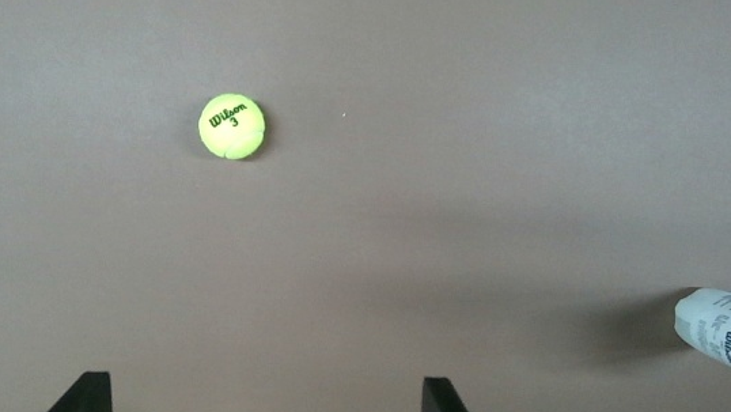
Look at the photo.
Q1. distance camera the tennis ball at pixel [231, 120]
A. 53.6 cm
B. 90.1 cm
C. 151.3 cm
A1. A.

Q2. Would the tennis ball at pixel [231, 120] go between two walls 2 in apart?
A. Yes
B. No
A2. B.

